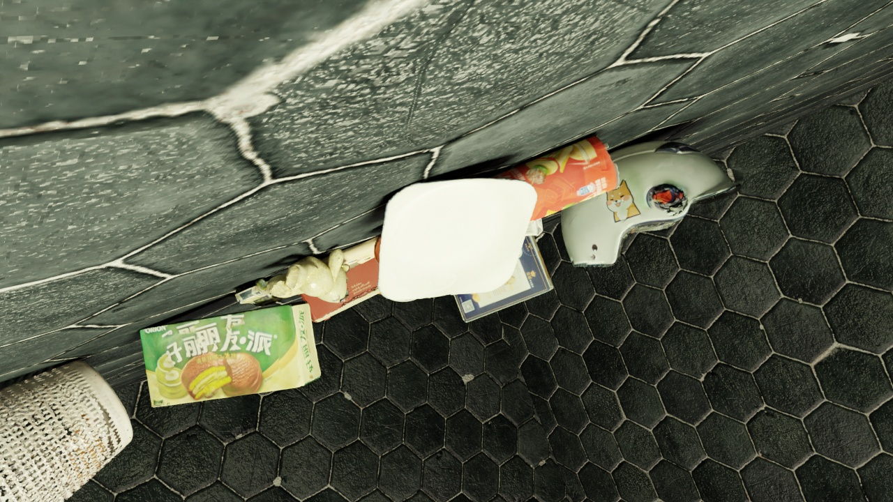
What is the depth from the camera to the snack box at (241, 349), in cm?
90.4
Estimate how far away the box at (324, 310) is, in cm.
109.5
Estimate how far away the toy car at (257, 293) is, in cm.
88.5
